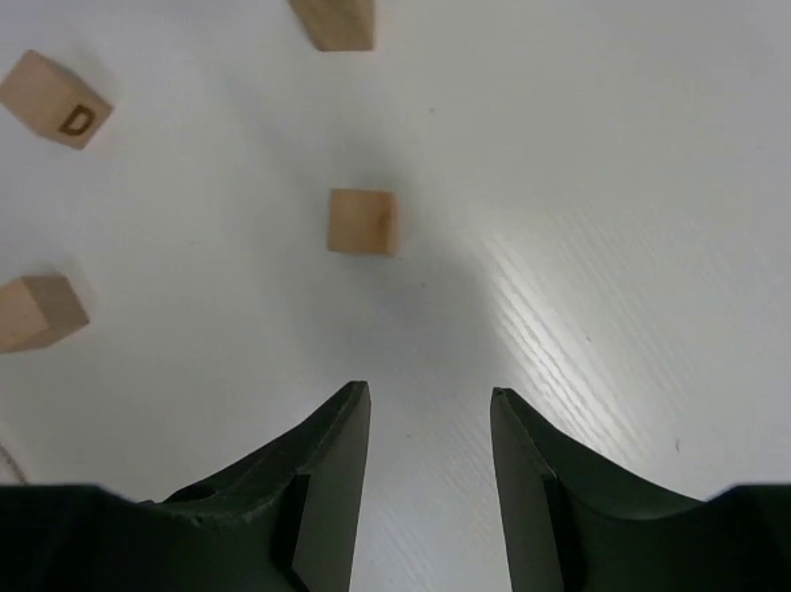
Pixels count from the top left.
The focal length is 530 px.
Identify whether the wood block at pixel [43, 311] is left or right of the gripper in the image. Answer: Left
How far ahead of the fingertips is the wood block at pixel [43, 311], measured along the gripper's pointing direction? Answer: About 9.5 cm
